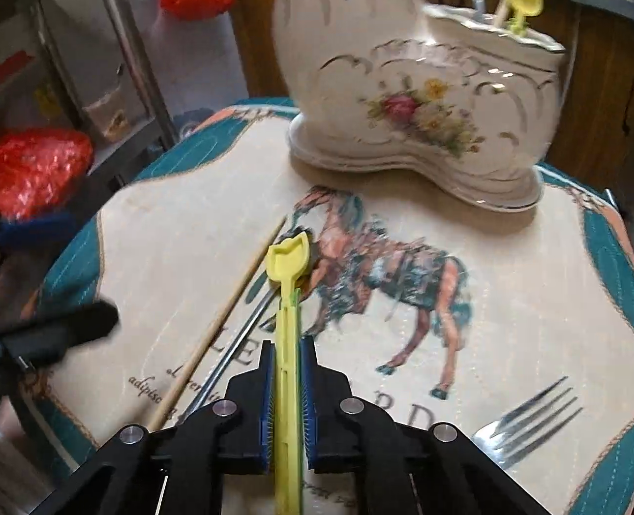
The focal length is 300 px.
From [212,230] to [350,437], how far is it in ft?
0.496

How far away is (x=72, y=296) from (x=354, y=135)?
0.705ft

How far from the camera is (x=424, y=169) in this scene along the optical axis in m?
0.174

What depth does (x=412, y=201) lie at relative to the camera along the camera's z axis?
185 mm

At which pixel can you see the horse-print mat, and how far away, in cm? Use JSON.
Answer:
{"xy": [510, 323], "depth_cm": 13.0}

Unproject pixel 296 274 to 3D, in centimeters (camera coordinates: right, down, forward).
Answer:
(-1.0, 0.8, 14.4)

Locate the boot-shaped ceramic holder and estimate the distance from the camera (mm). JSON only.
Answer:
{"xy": [412, 87], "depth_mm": 132}

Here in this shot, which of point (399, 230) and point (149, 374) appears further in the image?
point (399, 230)

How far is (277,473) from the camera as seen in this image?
0.271 ft

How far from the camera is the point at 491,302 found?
13.9 cm

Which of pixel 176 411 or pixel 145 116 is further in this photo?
pixel 145 116

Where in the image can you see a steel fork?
(535, 417)

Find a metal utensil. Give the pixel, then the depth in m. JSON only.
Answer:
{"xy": [240, 338], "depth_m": 0.138}

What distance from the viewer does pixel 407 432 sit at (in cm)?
7.2

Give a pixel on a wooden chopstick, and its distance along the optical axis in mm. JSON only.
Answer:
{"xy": [215, 328], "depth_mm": 142}

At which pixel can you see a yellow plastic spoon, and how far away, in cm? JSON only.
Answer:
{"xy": [287, 304], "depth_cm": 13.4}

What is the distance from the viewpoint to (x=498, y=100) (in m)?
0.109

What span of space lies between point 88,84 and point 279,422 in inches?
33.91

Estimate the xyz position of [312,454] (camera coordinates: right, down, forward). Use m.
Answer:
(0.000, 0.049, 0.065)

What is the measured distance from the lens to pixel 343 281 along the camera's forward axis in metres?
0.154

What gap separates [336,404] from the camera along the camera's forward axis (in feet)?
0.265

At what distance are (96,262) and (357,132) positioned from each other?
19.6cm

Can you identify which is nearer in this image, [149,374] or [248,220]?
[149,374]
